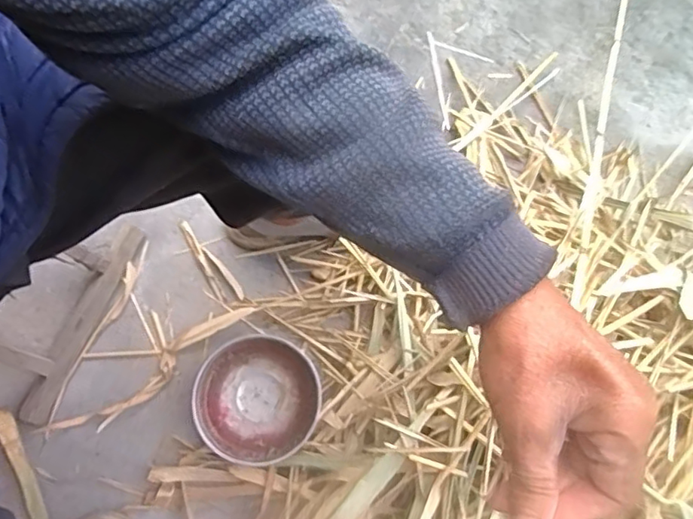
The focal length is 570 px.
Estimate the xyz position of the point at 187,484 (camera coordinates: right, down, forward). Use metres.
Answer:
(-0.214, 0.303, 0.762)

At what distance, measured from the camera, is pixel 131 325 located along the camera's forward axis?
0.817 metres

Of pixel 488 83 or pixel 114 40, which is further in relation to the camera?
pixel 488 83

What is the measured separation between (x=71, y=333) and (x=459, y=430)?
554 mm

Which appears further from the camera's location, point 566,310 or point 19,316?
point 19,316

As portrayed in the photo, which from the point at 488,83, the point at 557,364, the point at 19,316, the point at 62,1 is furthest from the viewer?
the point at 488,83

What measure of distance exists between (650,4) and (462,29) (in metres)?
0.329

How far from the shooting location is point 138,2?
25.0 centimetres

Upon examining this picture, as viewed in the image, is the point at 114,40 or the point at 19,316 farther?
the point at 19,316

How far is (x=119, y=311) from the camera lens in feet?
2.683

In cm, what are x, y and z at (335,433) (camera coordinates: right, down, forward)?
(-1.5, 23.4, 76.1)

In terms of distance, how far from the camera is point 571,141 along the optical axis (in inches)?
34.98

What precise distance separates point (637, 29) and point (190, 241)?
32.33 inches

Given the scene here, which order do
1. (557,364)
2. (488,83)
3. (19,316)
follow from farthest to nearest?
(488,83)
(19,316)
(557,364)

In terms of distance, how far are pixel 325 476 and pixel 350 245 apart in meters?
0.314

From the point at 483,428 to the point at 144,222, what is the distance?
22.30 inches

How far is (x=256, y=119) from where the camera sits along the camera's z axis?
0.298 meters

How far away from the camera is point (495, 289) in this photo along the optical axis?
27.4cm

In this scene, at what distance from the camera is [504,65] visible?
940 millimetres

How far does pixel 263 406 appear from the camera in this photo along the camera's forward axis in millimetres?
777

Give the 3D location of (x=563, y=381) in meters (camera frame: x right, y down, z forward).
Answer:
(0.104, 0.059, 0.271)

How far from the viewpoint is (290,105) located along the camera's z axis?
29.2cm

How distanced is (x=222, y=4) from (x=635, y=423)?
276mm
